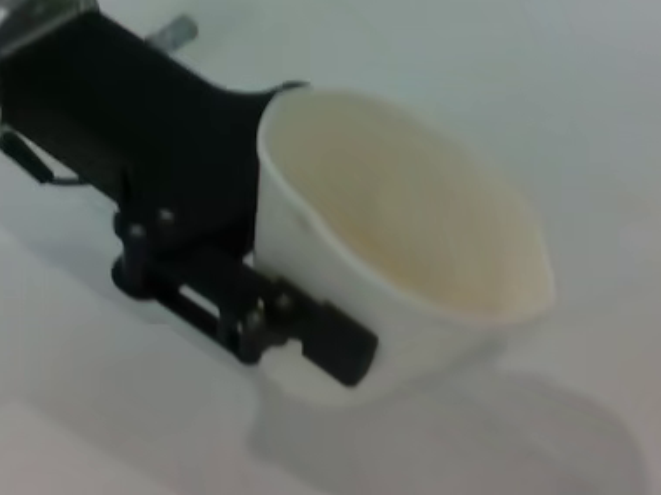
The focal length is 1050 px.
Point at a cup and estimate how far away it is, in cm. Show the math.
Pixel: (405, 234)
Edge pixels: (257, 248), (546, 248)
Size in the image = 546 - 257 = 289 px
True size: about 8.6 cm
Distance from the camera = focal length * true size / size in the image = 1050 * 8.6 / 289 = 31.2 cm
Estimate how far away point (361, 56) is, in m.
0.578
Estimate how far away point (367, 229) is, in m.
0.327
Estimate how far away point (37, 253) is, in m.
0.482
